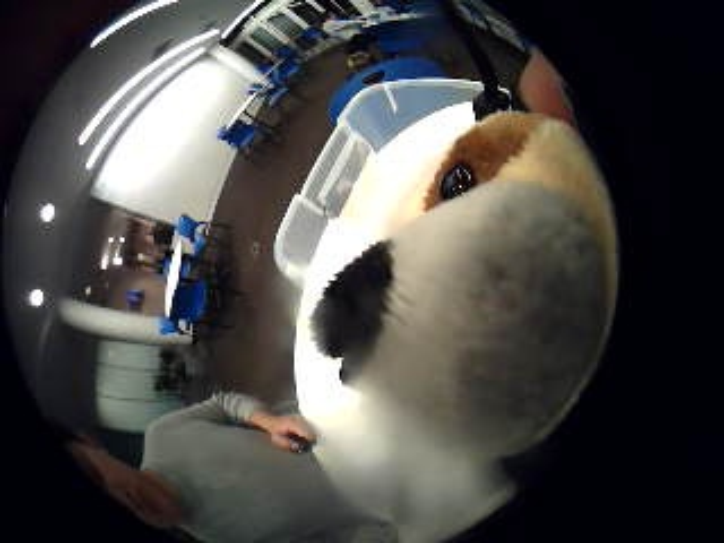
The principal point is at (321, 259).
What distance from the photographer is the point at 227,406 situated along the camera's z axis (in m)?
0.360
